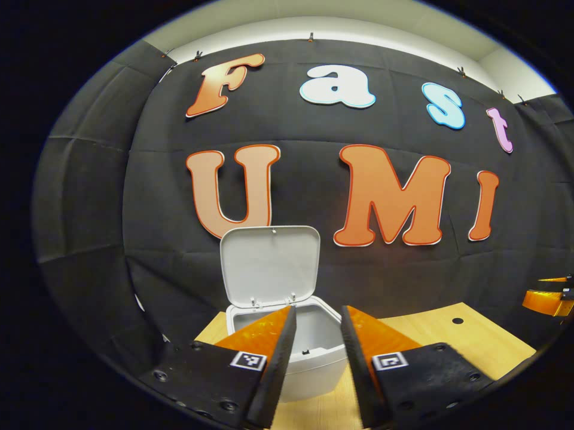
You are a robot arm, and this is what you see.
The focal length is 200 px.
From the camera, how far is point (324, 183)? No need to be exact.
~0.52m

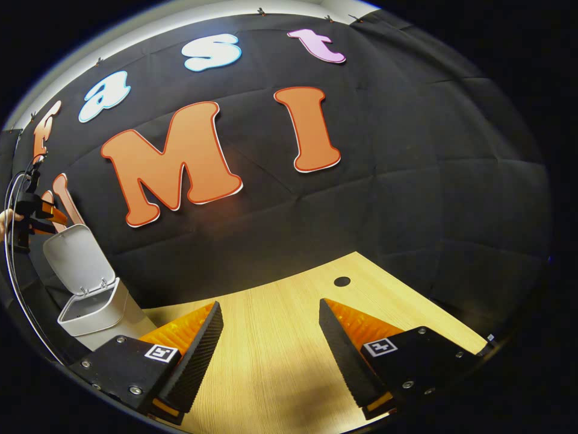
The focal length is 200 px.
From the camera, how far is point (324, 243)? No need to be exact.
~0.60m

